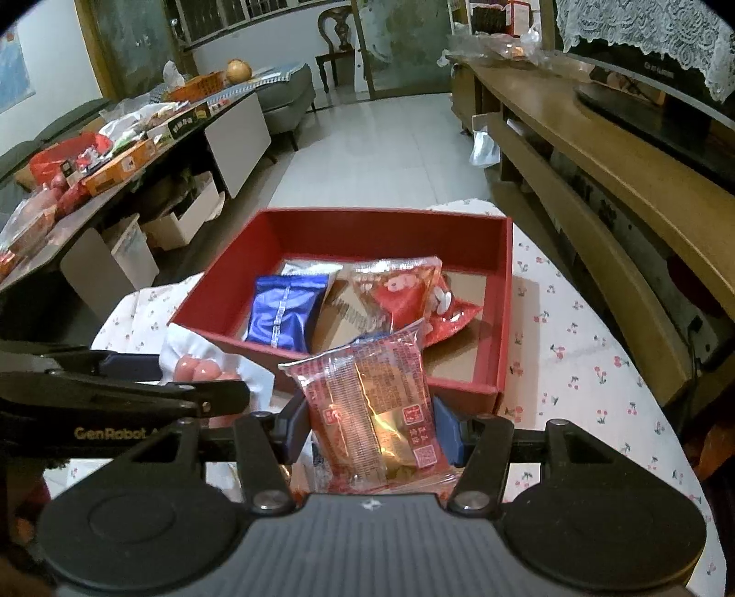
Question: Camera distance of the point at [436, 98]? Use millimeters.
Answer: 1938

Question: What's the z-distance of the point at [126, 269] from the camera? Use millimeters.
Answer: 584

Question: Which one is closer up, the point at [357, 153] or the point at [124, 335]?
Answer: point at [124, 335]

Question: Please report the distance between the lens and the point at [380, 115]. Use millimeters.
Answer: 1786

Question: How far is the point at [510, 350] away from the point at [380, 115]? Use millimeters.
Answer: 1953

